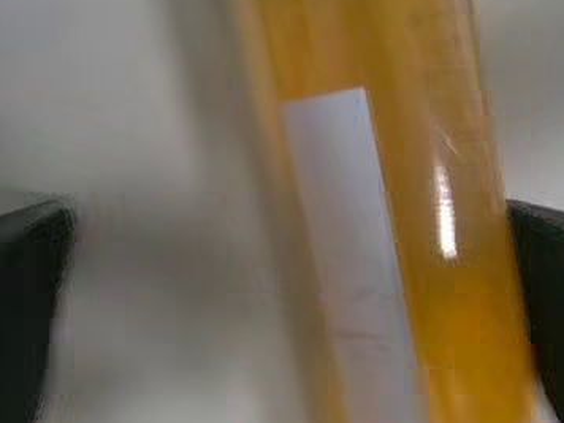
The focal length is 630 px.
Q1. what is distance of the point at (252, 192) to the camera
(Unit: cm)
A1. The point at (252, 192) sits about 10.6 cm away.

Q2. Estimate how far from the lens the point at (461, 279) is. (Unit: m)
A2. 0.085 m.

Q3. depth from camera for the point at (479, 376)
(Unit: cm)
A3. Roughly 8.7 cm from the viewpoint.

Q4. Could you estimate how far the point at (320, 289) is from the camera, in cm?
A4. The depth is 9.2 cm.

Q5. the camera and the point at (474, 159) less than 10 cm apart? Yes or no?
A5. Yes.

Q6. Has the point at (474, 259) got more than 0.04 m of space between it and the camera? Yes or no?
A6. Yes.

